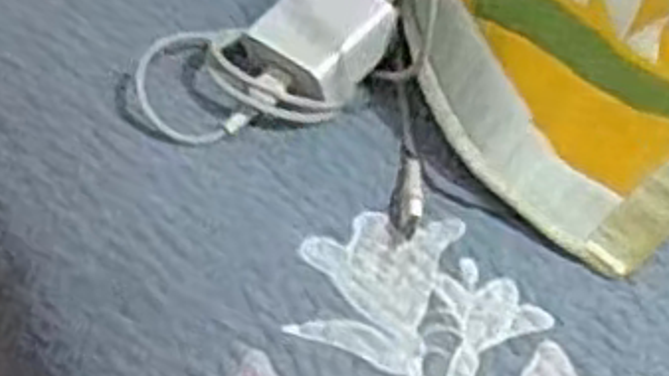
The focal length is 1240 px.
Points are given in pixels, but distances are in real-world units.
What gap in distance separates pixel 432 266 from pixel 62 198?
0.135 meters

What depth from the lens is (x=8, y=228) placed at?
0.457 m

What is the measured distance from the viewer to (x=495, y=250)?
44.1 cm

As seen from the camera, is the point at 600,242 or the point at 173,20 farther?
the point at 173,20

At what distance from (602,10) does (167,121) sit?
0.557ft

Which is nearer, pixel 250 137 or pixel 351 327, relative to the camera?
pixel 351 327

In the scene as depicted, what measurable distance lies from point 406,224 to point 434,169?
3.0 cm

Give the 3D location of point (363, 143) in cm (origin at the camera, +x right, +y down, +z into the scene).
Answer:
(1.1, -1.7, 47.4)

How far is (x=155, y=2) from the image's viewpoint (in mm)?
502

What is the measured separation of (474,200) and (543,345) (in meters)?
0.061

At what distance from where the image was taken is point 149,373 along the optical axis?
1.371 ft

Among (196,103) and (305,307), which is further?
(196,103)

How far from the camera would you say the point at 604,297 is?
1.419 feet

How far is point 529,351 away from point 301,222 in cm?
9.3

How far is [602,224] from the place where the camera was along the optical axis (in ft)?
1.461

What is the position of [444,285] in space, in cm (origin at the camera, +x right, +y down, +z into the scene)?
(3.9, 3.4, 43.4)

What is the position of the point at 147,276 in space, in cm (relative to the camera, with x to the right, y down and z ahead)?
(-6.5, 3.0, 43.0)

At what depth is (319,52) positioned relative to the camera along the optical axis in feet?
1.593

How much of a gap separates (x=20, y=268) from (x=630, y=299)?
0.720 ft

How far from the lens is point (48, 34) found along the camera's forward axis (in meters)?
0.487

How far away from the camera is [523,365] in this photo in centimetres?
41.8
